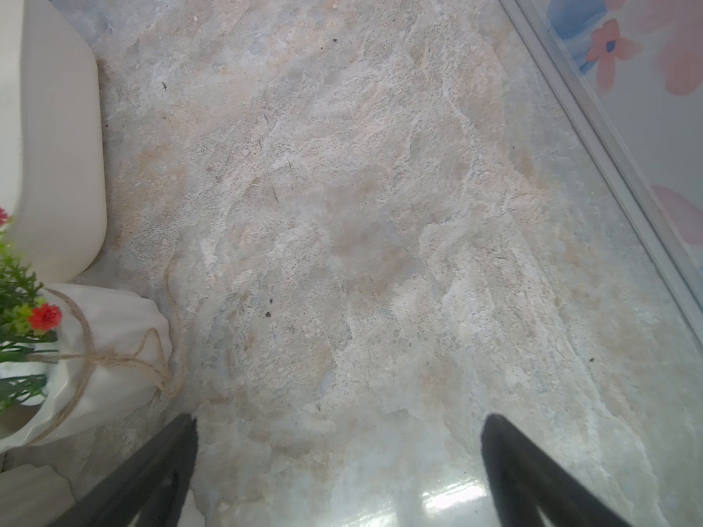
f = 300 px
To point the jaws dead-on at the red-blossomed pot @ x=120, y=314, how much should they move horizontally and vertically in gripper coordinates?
163 mm to the left and 41 mm down
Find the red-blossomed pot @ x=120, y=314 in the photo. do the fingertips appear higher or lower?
lower
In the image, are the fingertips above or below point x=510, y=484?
above
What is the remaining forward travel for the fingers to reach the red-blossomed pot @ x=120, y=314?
113 mm
